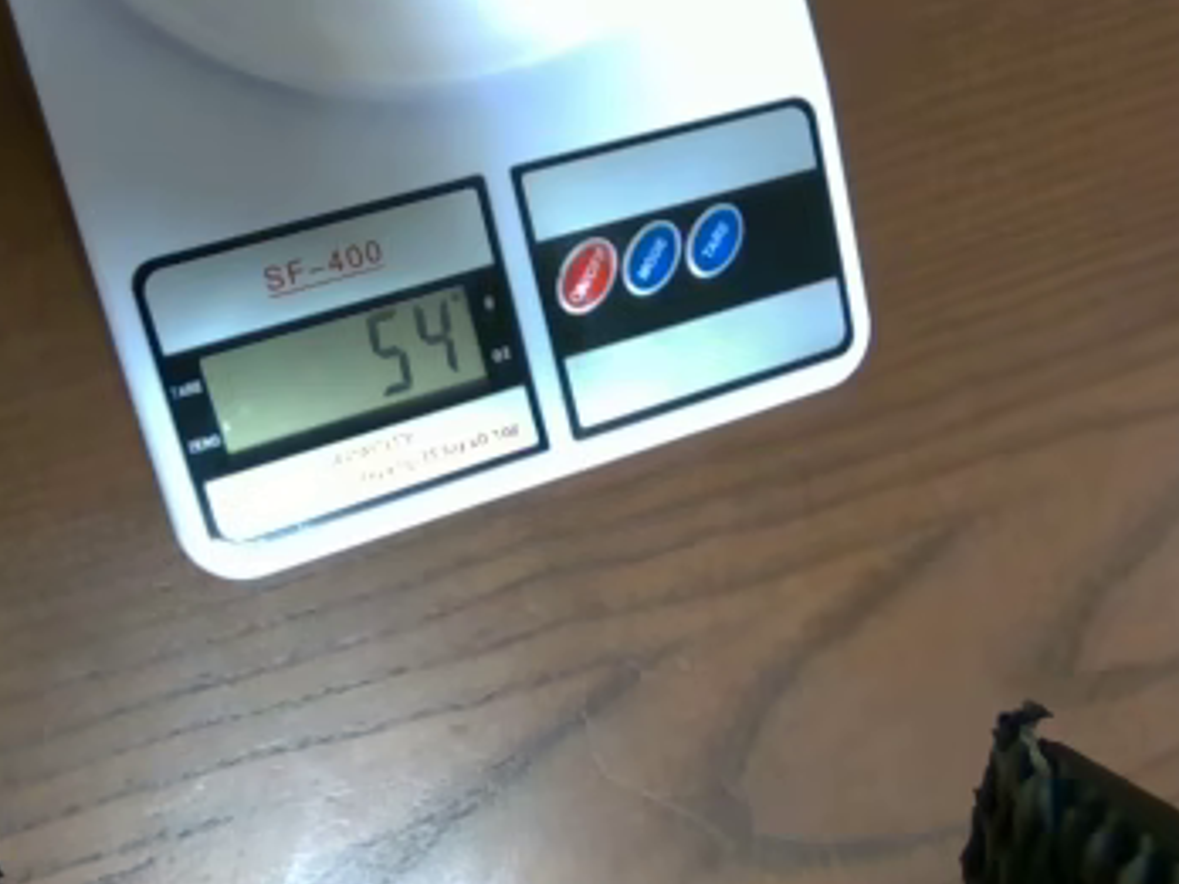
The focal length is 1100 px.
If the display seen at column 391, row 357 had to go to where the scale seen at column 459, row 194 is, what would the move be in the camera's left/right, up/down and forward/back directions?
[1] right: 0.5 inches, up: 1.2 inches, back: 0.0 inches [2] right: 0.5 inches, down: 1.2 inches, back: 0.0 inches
[1]
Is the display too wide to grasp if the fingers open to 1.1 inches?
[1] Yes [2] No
[2]
